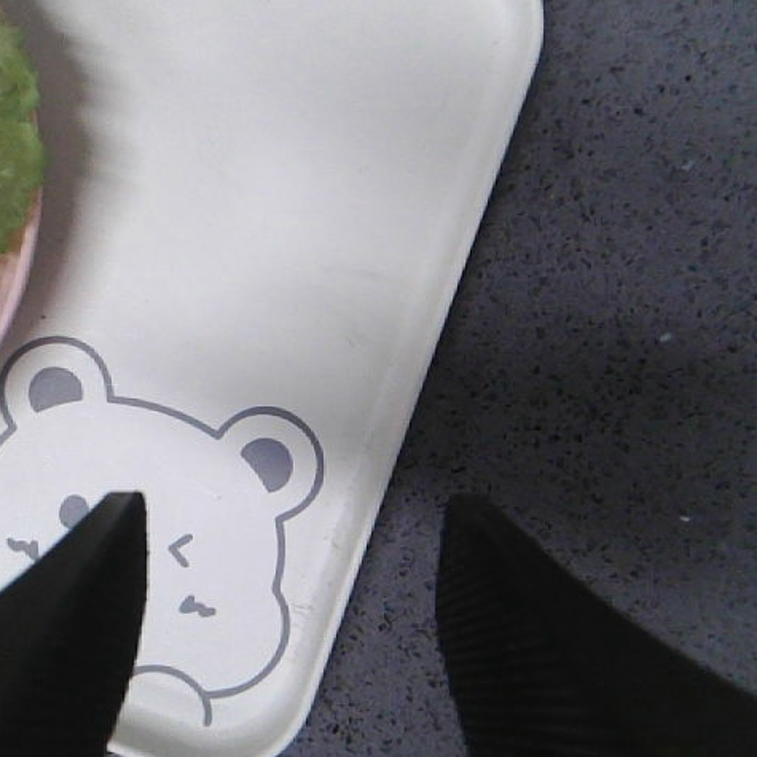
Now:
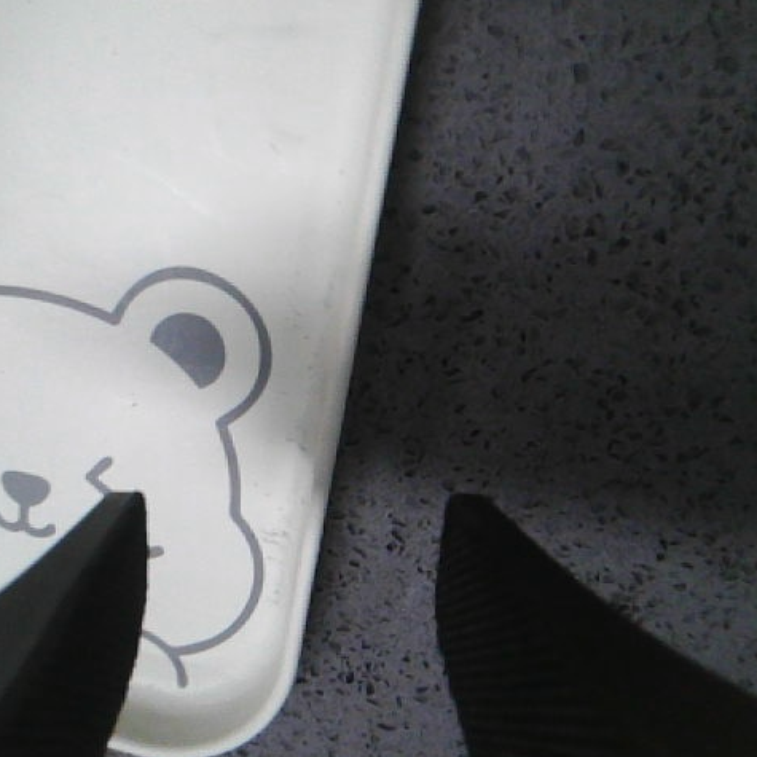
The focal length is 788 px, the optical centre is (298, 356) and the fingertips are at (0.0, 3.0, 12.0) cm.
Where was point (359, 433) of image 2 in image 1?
[375, 539]
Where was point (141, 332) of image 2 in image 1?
[234, 447]
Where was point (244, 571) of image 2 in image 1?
[274, 634]
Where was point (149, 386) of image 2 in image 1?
[231, 486]
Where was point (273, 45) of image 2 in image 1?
[360, 282]
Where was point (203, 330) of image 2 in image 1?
[279, 452]
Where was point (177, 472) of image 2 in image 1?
[239, 551]
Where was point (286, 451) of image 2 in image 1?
[321, 546]
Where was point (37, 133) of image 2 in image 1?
[193, 305]
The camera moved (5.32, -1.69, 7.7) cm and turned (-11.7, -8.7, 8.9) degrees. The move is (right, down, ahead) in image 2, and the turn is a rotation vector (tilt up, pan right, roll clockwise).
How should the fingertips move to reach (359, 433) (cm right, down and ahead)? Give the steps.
In image 1: (375, 539)
Lens distortion: small
Corrected for the turn = (375, 539) rotated by (11.7, 8.7, -8.9) degrees = (510, 355)
Parallax in x = 510 - 359 = 151 px
Pixels from centre = 510 - 298 = 212 px
Depth = (focal length × move right - pixels from centre × move ahead) / parallax = (788 × 5.32 - 212 × 7.7) / 151 = (4192.16 - 1632.4) / 151 = 2559.76 / 151 = 17.0 cm
Right of the camera = (x - centre x) × depth / focal length = (359 - 298) × 17.0 / 788 = 1.3 cm
Down from the camera = (y - centre y) × depth / focal length = (433 - 356) × 17.0 / 788 = 1.7 cm
From the fingertips = (right, down, depth) - fingertips = (1.3, 1.7, 17.0) - (0.0, 3.0, 12.0) = (1.3, -1.3, 5.0) cm
If I closed now, would that point be between the fingertips? no
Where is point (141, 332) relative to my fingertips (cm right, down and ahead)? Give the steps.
In image 1: (234, 447)
Lens distortion: small
Corrected for the turn = (234, 447) rotated by (11.7, 8.7, -8.9) degrees = (356, 285)
Parallax in x = 356 - 141 = 215 px
Pixels from centre = 356 - 298 = 58 px
Depth = (focal length × move right - pixels from centre × move ahead) / parallax = (788 × 5.32 - 58 × 7.7) / 215 = (4192.16 - 446.6) / 215 = 3745.56 / 215 = 17.4 cm
Right of the camera = (x - centre x) × depth / focal length = (141 - 298) × 17.4 / 788 = -3.5 cm
Down from the camera = (y - centre y) × depth / focal length = (332 - 356) × 17.4 / 788 = -0.5 cm
From the fingertips = (right, down, depth) - fingertips = (-3.5, -0.5, 17.4) - (0.0, 3.0, 12.0) = (-3.5, -3.5, 5.4) cm
If I closed now, would that point be between the fingertips? no
